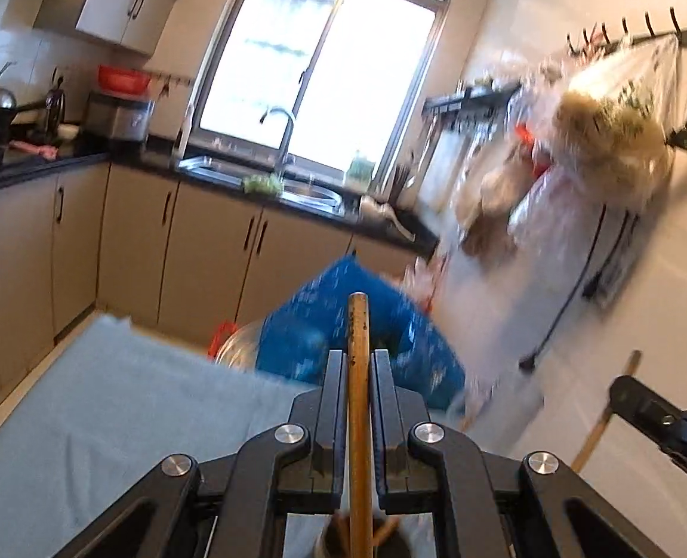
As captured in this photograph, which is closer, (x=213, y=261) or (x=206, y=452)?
(x=206, y=452)

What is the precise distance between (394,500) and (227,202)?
1.415 m

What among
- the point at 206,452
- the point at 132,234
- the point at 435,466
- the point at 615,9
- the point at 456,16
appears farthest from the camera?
the point at 456,16

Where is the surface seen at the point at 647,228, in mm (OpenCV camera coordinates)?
(525, -83, 471)

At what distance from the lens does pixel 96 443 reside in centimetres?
31.2

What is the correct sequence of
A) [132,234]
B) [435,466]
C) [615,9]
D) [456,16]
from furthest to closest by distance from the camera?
[456,16] > [132,234] > [615,9] > [435,466]

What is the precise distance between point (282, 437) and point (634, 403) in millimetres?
159

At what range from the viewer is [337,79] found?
1791 millimetres

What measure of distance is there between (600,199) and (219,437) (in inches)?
27.00

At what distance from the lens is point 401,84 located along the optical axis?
1812mm

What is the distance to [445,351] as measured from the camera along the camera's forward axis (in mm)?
814

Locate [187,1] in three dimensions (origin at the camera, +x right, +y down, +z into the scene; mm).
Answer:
(-883, -1509, 1455)

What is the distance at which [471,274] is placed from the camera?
1.105 m

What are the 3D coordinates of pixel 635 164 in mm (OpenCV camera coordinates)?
(450, -173, 413)

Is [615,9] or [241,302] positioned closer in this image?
[615,9]

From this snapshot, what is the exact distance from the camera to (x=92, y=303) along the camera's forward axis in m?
1.466

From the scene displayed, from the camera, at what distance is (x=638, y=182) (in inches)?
16.62

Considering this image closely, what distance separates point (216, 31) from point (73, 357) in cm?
187.3

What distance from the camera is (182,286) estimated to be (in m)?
1.488

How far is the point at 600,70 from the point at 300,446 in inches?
26.64

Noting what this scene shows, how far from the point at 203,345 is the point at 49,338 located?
2.377ft

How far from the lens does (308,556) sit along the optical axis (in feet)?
0.823
